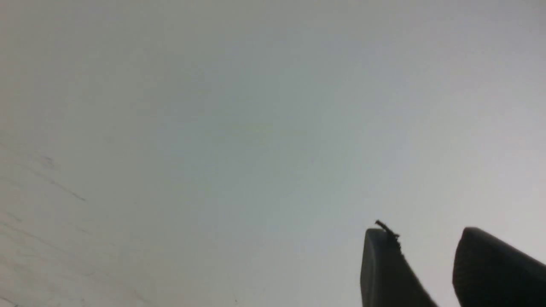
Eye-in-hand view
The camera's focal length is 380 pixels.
[request] If I'm looking through this camera, how far away is point (248, 114)? Use a full sentence.
[reply] Measured from the camera, point (248, 114) is 24.9 inches away.
[request] Depth of point (221, 45) from the viewer? Use a full sentence.
[reply] The depth of point (221, 45) is 24.1 inches.
[request] Point (241, 266) is how far from point (297, 227)? Use a full sentence.
[reply] The actual distance between point (297, 227) and point (241, 266) is close to 4.8 inches.
[request] How far is point (241, 266) from where the picture was taken? Use a full sentence.
[reply] The image puts point (241, 266) at a depth of 26.9 inches.
[request] Work out how far point (297, 227) is from the camera's viewpoint. Use a full sentence.
[reply] Point (297, 227) appears at a camera distance of 26.3 inches.
[request] please estimate depth for point (27, 143)
Use a full sentence.
[reply] As far as I can tell, point (27, 143) is 25.6 inches from the camera.
[request] Give me the depth of point (525, 185). Use a full sentence.
[reply] The image puts point (525, 185) at a depth of 25.3 inches.
